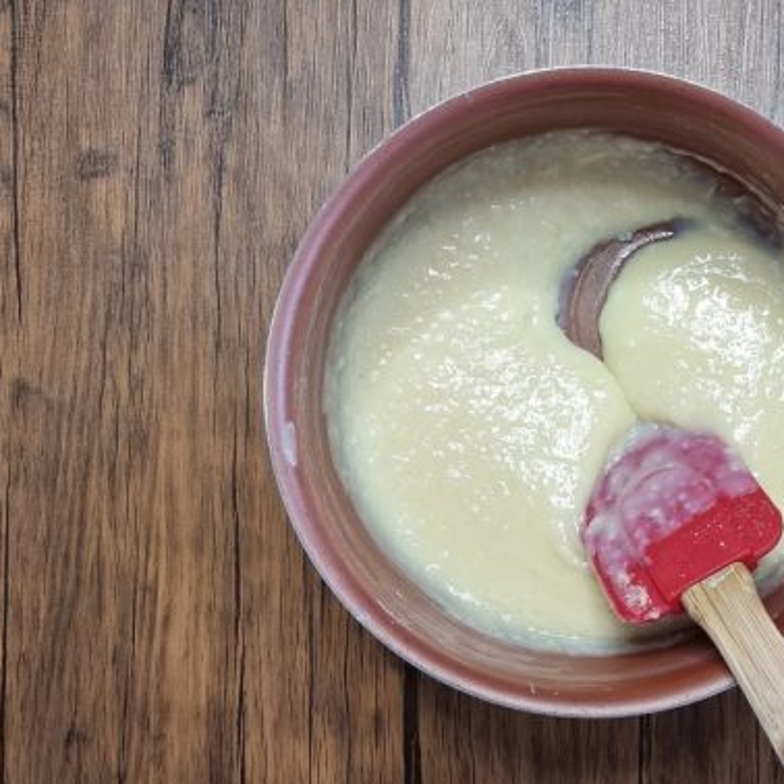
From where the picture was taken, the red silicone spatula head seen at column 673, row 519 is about 508mm away.
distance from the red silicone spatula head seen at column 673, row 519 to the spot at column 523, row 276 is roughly 81mm
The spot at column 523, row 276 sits 541mm from the camera.
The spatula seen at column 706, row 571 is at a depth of 503mm.
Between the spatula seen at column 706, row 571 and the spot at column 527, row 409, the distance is 69mm.
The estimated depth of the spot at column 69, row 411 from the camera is 556mm.
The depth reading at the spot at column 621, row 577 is 515mm.
